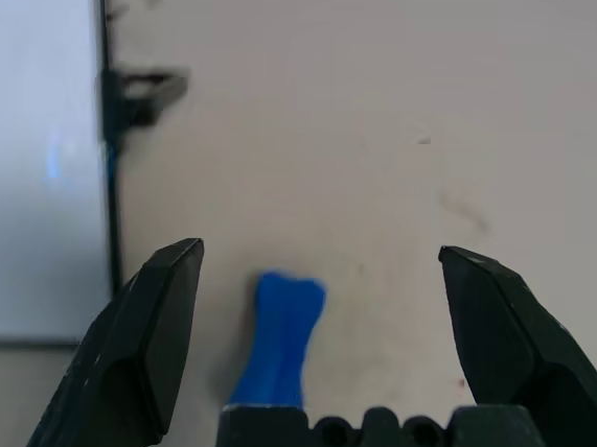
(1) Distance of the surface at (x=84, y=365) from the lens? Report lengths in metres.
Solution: It's roughly 0.070 metres from the lens.
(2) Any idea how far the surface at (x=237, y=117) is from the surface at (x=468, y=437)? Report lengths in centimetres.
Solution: Around 17.5 centimetres.
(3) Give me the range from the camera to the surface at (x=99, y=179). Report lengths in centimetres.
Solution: The depth is 16.3 centimetres.
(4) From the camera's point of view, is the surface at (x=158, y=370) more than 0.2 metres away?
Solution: No
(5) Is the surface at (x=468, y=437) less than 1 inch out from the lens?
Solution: No
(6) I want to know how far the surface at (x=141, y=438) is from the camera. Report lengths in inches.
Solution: The depth is 3.2 inches.
